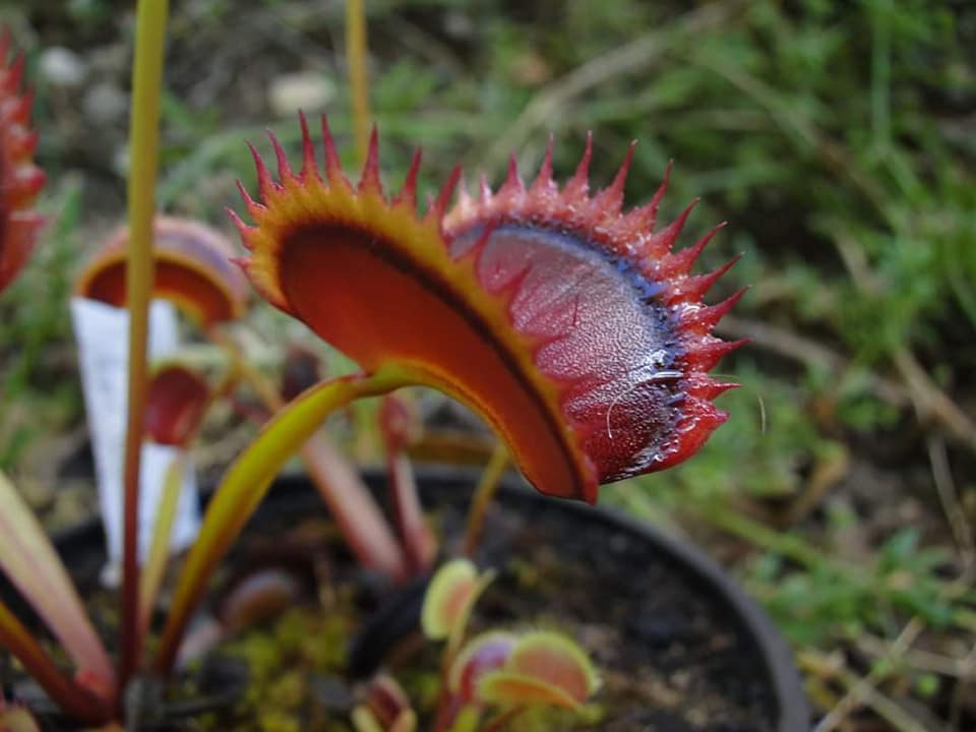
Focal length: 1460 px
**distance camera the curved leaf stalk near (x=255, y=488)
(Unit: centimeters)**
Around 13.3 centimeters.

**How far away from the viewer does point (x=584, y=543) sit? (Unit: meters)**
Looks like 0.188 meters.

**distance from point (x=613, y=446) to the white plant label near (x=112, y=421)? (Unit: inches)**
My estimate is 3.1 inches.

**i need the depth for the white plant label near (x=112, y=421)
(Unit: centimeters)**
Roughly 16.7 centimeters from the viewpoint.

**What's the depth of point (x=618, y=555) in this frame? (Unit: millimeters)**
Its depth is about 184 millimeters.

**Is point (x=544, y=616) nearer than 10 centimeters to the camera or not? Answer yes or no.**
No.

